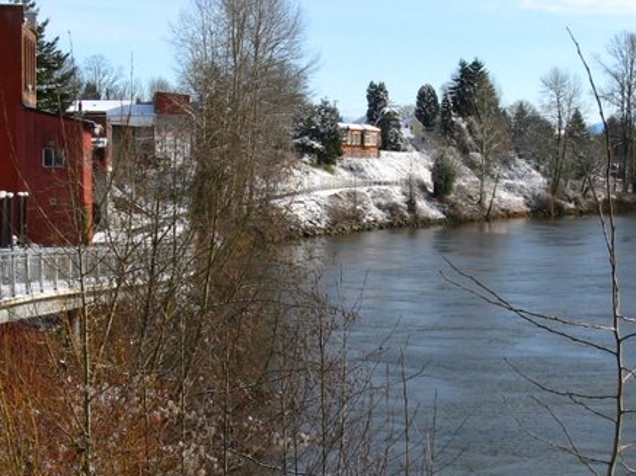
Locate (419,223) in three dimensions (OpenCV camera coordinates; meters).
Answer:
(5.87, -0.82, 78.64)

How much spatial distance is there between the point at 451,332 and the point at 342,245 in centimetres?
3075

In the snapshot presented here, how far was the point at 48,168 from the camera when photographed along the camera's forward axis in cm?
3355

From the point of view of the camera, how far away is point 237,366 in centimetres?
1631

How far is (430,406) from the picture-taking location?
21.8m

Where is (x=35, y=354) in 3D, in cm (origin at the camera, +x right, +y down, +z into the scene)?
(-371, 153, 1790)

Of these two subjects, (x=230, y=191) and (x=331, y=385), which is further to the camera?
(x=230, y=191)

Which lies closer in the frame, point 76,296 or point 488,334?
point 76,296

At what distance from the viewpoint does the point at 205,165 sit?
2180 cm

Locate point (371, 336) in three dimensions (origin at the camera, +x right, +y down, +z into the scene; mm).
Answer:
(1141, 2099, 28756)

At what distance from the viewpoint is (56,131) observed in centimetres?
3449

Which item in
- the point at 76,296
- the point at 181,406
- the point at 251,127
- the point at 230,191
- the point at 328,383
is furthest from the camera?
the point at 251,127

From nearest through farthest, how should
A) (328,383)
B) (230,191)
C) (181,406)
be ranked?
(181,406), (328,383), (230,191)

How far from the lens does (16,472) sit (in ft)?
40.1

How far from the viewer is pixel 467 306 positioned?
36.7 meters

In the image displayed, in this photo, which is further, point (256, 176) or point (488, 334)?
point (256, 176)

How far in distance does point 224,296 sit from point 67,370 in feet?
21.0

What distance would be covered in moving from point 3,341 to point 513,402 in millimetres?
8766

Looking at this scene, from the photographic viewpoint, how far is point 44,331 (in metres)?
18.6

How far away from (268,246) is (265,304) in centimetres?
1053

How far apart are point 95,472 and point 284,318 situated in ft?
36.6

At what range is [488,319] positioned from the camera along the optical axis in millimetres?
33854

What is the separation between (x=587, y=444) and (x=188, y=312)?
22.8ft
